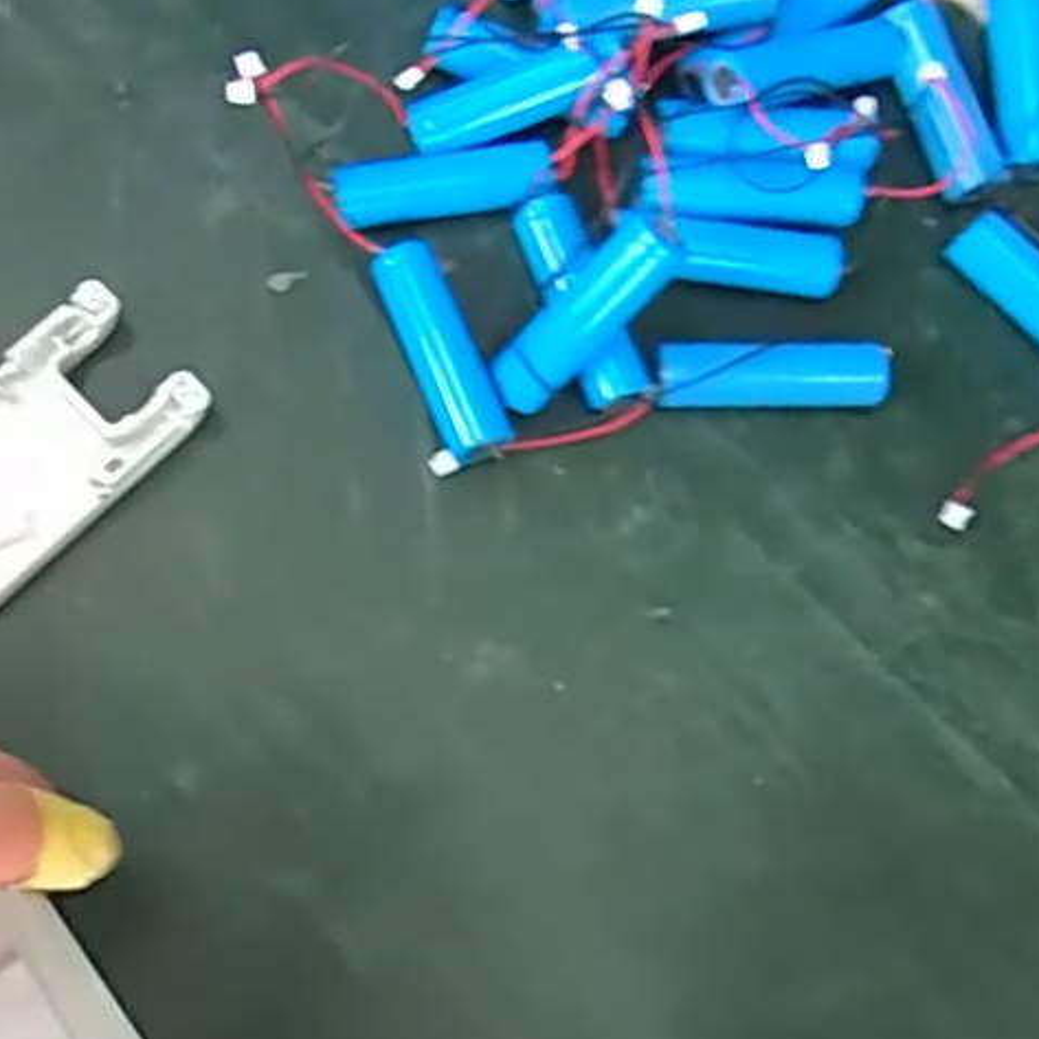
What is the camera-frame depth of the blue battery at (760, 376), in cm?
28.9
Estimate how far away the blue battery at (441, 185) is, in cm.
29.7
